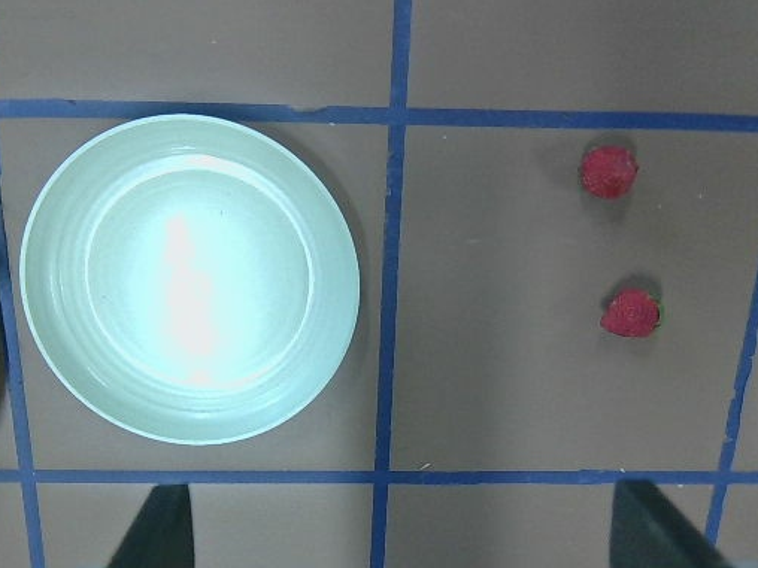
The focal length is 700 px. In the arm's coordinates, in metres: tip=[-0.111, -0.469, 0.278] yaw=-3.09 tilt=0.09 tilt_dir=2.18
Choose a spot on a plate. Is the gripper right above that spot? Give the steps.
Plate: pixel (191, 266)
Where the gripper would land: (358, 268)
Error right in the picture ≈ -0.100 m
Error up in the picture ≈ 0.001 m
Picture right, in the arm's axes = (cos(yaw), sin(yaw)) = (cos(-3.09), sin(-3.09)) = (-0.999, -0.052)
Picture up, in the arm's axes = (-sin(yaw), cos(yaw)) = (0.052, -0.999)
Move = error right × picture right + error up × picture up = -0.100 × (-0.999, -0.052) + 0.001 × (0.052, -0.999) = (0.100, 0.004) m
Target = tip + move = (-0.111, -0.469) + (0.100, 0.004) = (-0.011, -0.465) m
Distance to move = √(0.100² + 0.004²) = 0.100 m
Lined up (within 0.02 m)? 0.100 ≥ 0.02, so no
